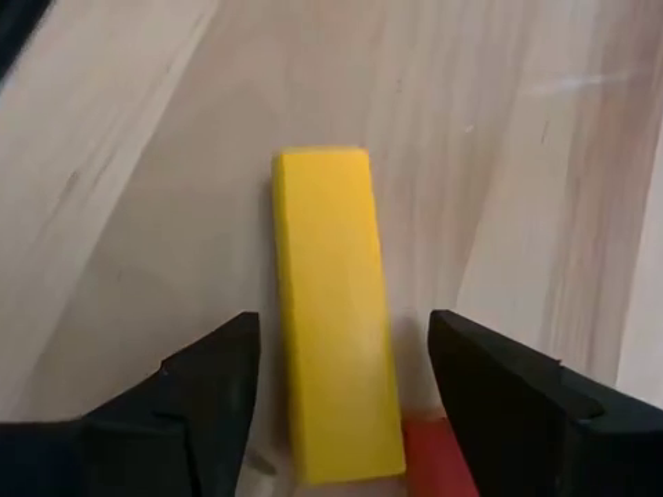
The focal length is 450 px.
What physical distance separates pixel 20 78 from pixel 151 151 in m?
0.042

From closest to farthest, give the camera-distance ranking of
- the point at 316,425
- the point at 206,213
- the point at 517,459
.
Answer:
1. the point at 517,459
2. the point at 316,425
3. the point at 206,213

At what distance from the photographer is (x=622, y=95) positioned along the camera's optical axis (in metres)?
0.143

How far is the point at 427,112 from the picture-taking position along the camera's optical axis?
132mm

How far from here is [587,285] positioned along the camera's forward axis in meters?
0.127

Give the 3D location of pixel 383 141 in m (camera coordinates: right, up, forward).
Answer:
(0.014, 0.030, 0.128)

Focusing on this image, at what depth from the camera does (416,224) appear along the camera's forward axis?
0.123m

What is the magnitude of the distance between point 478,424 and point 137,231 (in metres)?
0.090

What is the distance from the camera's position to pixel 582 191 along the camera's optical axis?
13.3 cm

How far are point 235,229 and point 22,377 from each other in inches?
2.42

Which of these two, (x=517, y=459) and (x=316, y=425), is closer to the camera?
(x=517, y=459)

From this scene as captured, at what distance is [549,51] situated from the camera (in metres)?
0.143

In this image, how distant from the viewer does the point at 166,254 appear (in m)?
0.112

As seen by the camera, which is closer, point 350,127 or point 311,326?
point 311,326

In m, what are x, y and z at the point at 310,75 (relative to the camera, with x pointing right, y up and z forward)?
(-0.006, 0.050, 0.129)

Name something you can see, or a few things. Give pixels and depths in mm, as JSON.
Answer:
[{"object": "yellow block", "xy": [334, 316], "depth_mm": 100}, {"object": "red block", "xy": [438, 456], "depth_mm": 102}]

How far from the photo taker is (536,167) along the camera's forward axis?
0.133 meters

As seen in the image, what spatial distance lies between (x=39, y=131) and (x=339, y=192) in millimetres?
82
